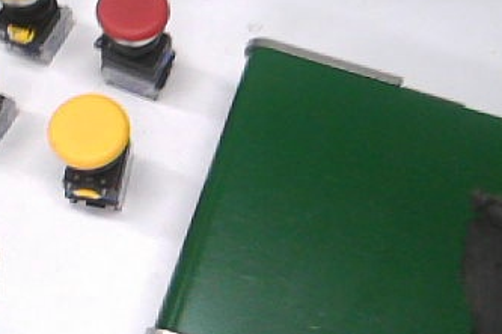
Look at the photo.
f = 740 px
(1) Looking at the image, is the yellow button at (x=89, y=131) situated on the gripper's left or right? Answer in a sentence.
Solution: In this image, the yellow button at (x=89, y=131) sits on the gripper's left.
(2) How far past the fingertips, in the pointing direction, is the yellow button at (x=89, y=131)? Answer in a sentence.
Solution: Measured along the approach axis, the fingertips are short of the yellow button at (x=89, y=131) by 220 millimetres.
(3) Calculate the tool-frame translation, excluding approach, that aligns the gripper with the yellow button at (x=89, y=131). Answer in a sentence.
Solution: The gripper should go 60 millimetres to the left and 69 millimetres down.
